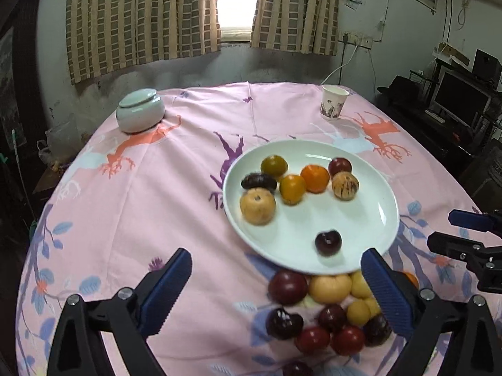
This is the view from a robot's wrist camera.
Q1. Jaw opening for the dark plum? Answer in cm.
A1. around 3.2 cm

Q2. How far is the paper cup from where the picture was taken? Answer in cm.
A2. around 49.8 cm

